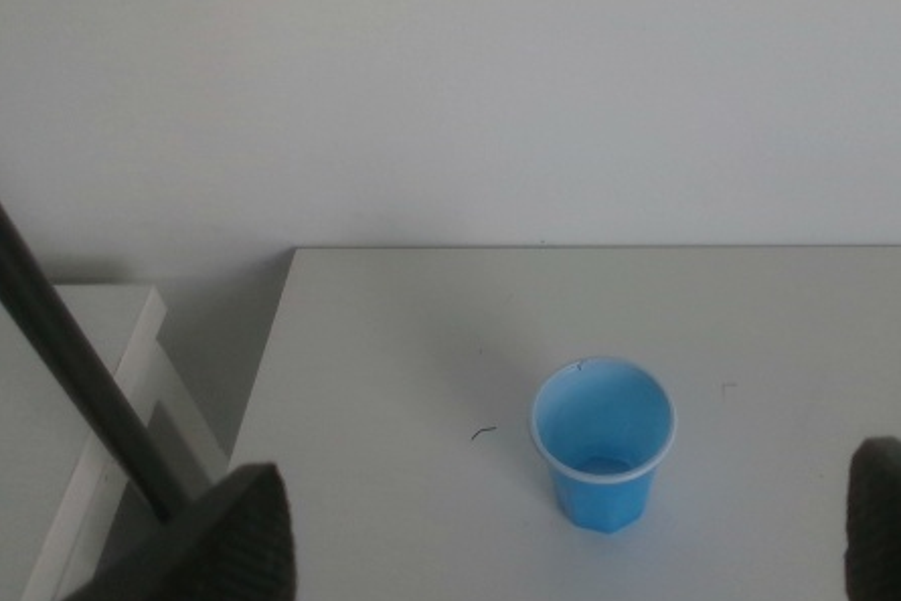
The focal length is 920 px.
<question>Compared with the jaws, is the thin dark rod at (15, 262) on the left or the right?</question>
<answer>Left, I think.</answer>
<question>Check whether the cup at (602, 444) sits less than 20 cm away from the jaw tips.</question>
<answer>no</answer>
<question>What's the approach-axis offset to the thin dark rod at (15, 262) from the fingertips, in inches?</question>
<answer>Around 9.1 in forward.</answer>
